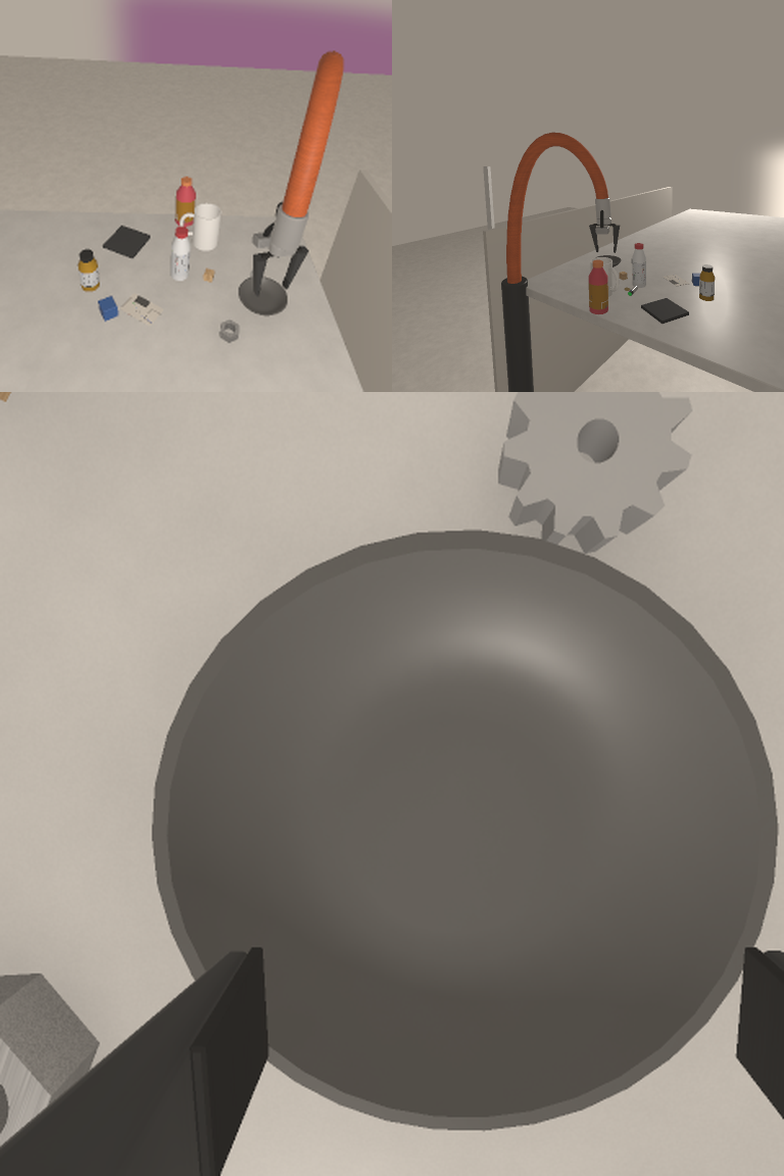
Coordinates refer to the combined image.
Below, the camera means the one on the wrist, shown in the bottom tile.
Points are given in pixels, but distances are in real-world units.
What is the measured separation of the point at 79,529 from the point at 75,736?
0.144 feet

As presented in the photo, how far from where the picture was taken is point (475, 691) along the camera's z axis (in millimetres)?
138

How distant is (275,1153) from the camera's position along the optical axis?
0.170m

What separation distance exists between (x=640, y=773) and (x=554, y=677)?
2.6 cm

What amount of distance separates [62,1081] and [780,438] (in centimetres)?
19.9

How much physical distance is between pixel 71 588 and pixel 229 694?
0.161 ft

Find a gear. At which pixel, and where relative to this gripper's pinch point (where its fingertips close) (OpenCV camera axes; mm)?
(580, 483), offset (16, -83, 14)

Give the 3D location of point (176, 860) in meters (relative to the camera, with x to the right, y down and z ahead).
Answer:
(-0.042, 0.015, 0.132)

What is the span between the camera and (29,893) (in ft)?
0.531

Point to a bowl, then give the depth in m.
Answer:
(468, 827), 0.144 m

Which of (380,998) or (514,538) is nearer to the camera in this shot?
(514,538)

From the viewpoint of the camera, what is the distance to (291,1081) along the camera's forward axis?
6.50 inches

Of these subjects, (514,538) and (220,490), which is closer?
(514,538)

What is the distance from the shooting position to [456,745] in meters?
0.141

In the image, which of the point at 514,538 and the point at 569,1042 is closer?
the point at 514,538

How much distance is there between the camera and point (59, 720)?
0.153 m

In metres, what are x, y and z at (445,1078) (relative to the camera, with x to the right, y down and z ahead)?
(0.011, 0.062, 0.141)

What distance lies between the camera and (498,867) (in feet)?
0.475

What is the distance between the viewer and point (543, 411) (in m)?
0.112
